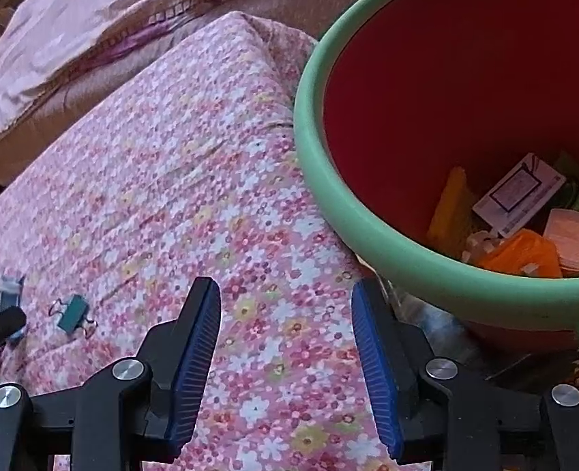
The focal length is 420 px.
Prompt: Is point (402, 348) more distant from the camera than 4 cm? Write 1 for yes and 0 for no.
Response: 1

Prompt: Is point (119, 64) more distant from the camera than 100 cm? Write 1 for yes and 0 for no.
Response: 0

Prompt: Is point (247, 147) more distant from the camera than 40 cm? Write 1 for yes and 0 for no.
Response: 0

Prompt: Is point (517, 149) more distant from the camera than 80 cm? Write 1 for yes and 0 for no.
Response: 0

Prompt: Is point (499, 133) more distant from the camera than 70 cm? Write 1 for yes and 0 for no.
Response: 0

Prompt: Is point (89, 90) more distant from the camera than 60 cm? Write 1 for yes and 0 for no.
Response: 1

